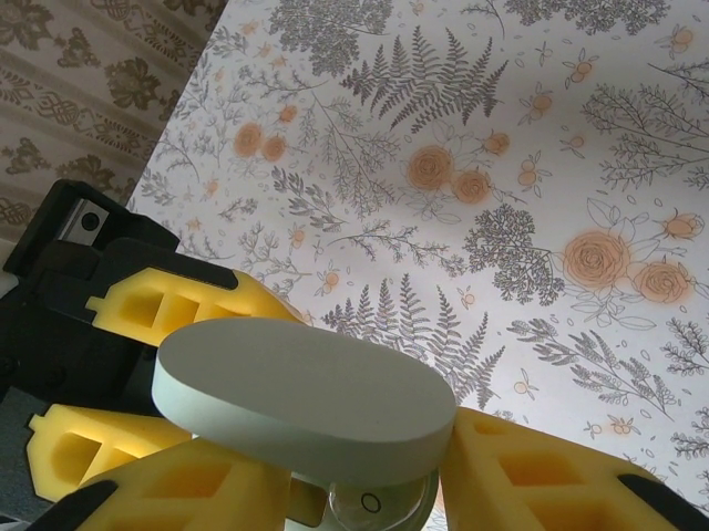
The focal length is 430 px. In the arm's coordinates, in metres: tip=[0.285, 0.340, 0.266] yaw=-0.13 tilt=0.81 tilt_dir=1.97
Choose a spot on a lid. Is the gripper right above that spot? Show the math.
Lid: pixel (305, 392)
Going straight down, the gripper lands at: (522, 383)
Gap right in the image ~ 0.001 m
Gap up in the image ~ 0.009 m (measured parallel to the ground, though from here the point appears below the landing spot)
Image right, in the arm's axes = (cos(yaw), sin(yaw)) = (cos(-0.13), sin(-0.13)) = (0.992, -0.130)
Image up, in the arm's axes = (-sin(yaw), cos(yaw)) = (0.130, 0.992)
Move = gap right * image right + gap up * image up = 0.001 * (0.992, -0.130) + 0.009 * (0.130, 0.992) = (0.002, 0.009) m
New position = tip + move = (0.285, 0.340) + (0.002, 0.009) = (0.287, 0.349) m
Distance to move = sqrt(0.002**2 + 0.009**2) = 0.009 m
Lined up (within 0.02 m)? 0.009 < 0.02, so yes
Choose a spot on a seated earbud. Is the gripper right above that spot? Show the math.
Seated earbud: pixel (368, 506)
Going straight down, the gripper lands at: (522, 383)
Gap right in the image ~ 0.004 m
Gap up in the image ~ -0.014 m
Image right, in the arm's axes = (cos(yaw), sin(yaw)) = (cos(-0.13), sin(-0.13)) = (0.992, -0.130)
Image up, in the arm's axes = (-sin(yaw), cos(yaw)) = (0.130, 0.992)
Move = gap right * image right + gap up * image up = 0.004 * (0.992, -0.130) + (-0.014) * (0.130, 0.992) = (0.002, -0.014) m
New position = tip + move = (0.285, 0.340) + (0.002, -0.014) = (0.287, 0.326) m
Distance to move = sqrt(0.002**2 + (-0.014)**2) = 0.014 m
Lined up (within 0.02 m)? 0.014 < 0.02, so yes
